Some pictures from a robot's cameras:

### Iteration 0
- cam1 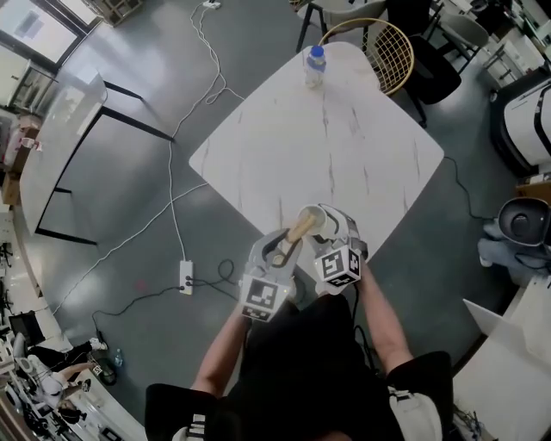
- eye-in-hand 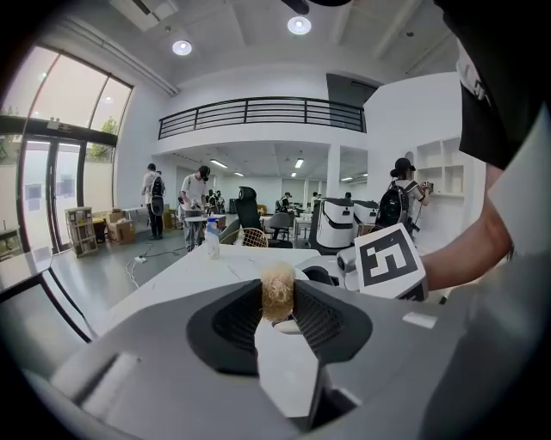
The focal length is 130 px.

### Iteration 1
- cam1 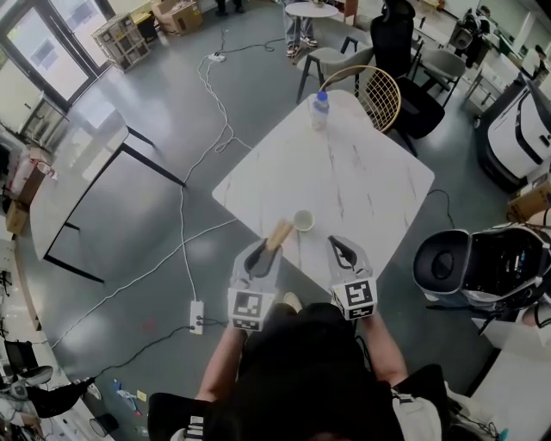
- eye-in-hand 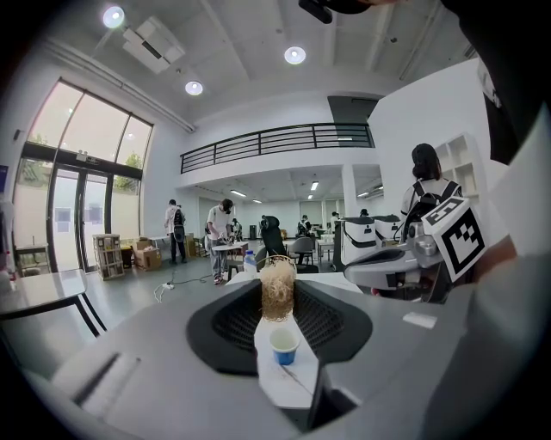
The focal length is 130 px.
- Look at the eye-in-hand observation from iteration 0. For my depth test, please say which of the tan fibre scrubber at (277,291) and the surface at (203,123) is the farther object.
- The surface at (203,123)
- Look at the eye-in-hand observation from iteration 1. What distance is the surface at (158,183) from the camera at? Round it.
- About 10 feet
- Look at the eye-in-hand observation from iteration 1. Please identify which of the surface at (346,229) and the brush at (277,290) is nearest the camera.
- The brush at (277,290)
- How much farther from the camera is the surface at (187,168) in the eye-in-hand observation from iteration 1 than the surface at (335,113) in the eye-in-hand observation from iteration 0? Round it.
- 4 feet
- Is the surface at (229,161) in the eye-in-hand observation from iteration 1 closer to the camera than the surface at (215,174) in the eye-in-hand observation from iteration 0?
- Yes
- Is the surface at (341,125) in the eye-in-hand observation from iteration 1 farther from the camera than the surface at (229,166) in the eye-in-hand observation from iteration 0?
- No
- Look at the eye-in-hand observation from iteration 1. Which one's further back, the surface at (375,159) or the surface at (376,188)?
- The surface at (376,188)
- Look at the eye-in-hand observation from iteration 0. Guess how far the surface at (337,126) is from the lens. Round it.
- About 9 feet
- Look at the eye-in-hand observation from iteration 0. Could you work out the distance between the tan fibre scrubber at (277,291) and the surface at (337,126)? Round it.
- About 13 feet
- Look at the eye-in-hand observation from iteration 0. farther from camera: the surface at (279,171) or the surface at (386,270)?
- The surface at (279,171)
